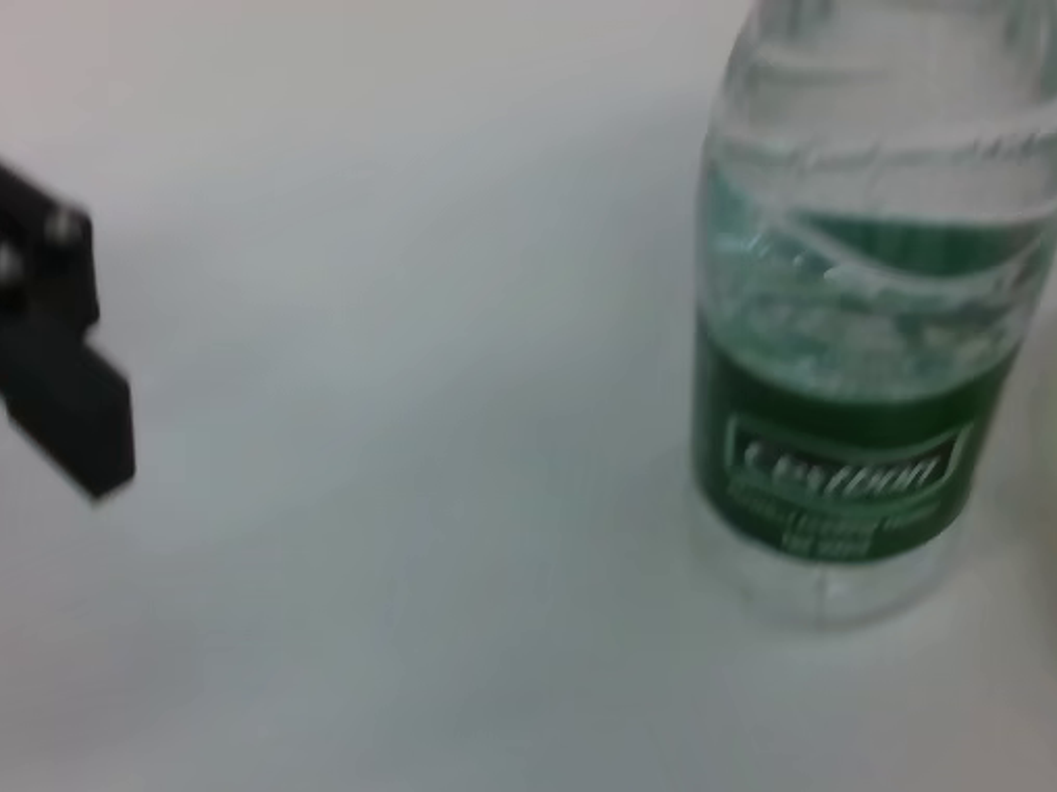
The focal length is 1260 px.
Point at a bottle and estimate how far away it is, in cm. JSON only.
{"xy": [893, 136], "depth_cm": 18.0}
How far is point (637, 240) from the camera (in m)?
0.36
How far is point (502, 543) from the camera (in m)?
0.30
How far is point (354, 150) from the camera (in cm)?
39.1
